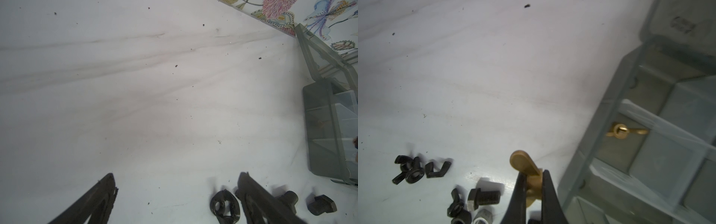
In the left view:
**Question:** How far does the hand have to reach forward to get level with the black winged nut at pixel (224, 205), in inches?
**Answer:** 1.2 inches.

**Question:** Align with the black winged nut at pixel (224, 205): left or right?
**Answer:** Right.

